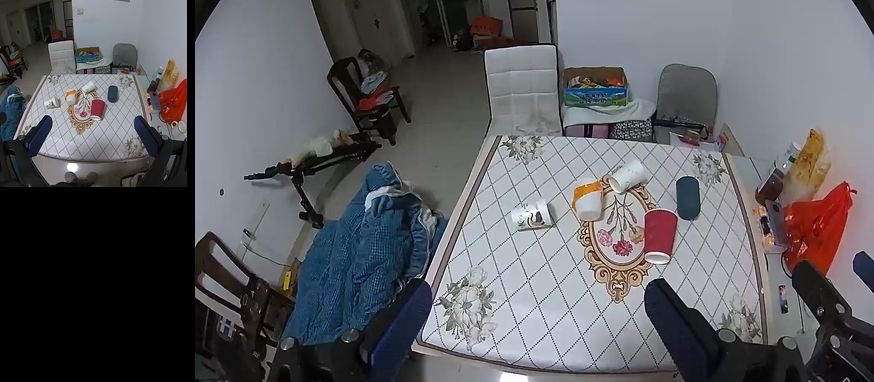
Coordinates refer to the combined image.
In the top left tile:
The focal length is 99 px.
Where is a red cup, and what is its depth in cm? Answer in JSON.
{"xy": [97, 109], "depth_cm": 56.2}
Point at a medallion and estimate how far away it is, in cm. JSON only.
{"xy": [81, 111], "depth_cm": 62.6}
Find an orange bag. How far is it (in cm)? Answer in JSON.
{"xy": [175, 102], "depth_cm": 45.8}
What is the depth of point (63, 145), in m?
0.464
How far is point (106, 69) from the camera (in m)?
1.409
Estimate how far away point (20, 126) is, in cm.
51.4
